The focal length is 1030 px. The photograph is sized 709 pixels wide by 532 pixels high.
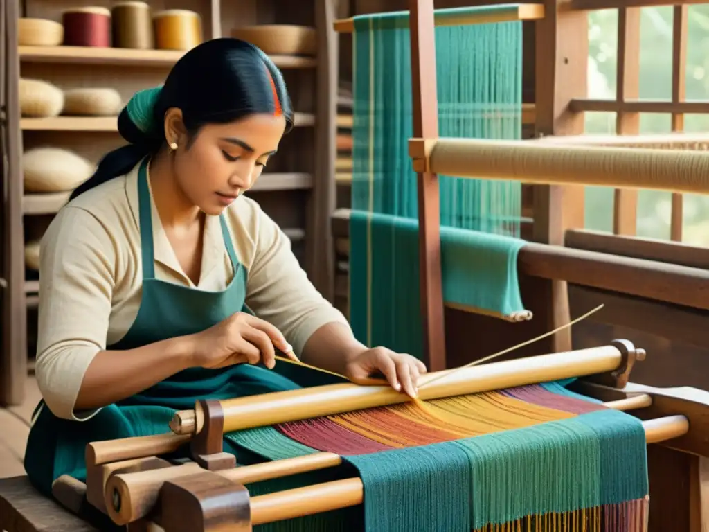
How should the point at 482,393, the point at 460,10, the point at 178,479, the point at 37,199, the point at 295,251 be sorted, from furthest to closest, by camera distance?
the point at 295,251 → the point at 37,199 → the point at 460,10 → the point at 482,393 → the point at 178,479

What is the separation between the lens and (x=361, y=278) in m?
3.19

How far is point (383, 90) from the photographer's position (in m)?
3.14

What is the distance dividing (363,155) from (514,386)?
1.74 metres

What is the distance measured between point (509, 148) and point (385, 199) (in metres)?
0.73

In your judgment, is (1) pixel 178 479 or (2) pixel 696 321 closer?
(1) pixel 178 479

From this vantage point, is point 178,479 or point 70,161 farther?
point 70,161

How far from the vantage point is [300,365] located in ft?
5.62

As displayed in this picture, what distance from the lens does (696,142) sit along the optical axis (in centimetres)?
214

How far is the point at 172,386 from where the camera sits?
164 cm

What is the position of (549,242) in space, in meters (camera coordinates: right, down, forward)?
(0.54, -0.07, 2.84)

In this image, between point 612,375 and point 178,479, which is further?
point 612,375

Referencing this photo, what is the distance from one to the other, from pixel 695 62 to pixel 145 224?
6234 millimetres

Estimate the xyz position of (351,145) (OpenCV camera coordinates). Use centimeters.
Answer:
(-1, -50, 429)

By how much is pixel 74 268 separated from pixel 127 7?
102 inches

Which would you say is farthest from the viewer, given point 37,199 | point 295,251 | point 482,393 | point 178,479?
point 295,251

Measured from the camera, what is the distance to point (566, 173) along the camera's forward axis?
231 centimetres

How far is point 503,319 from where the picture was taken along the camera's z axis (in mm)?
2955

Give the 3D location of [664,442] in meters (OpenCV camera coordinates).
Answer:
(0.49, 0.28, 1.62)

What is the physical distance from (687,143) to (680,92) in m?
0.53

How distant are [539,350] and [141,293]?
5.11ft

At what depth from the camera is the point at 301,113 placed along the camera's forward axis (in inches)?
168

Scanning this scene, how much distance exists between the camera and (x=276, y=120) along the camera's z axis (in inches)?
61.5
